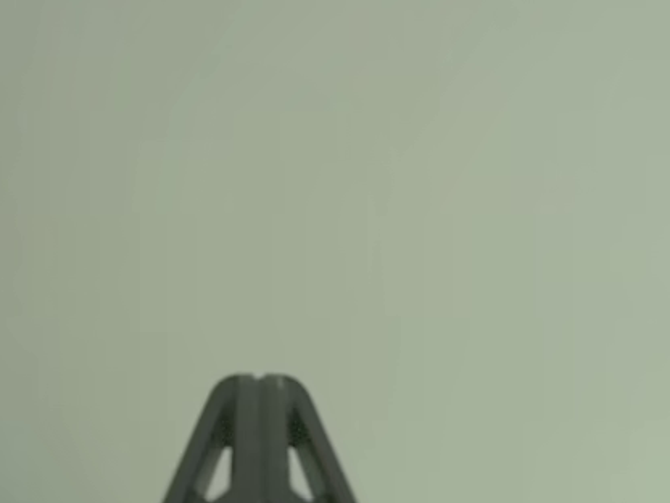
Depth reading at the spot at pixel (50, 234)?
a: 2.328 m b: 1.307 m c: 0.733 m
c
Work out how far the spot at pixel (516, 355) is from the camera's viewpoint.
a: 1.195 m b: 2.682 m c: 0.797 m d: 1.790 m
c
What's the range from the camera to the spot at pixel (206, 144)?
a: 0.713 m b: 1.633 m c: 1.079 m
a
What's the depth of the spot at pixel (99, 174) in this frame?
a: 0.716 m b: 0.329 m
a
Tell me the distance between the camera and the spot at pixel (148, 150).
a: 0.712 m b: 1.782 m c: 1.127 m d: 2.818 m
a
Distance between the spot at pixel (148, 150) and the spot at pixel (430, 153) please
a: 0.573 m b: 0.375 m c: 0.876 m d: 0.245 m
d
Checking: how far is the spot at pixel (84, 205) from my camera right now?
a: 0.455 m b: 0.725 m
b
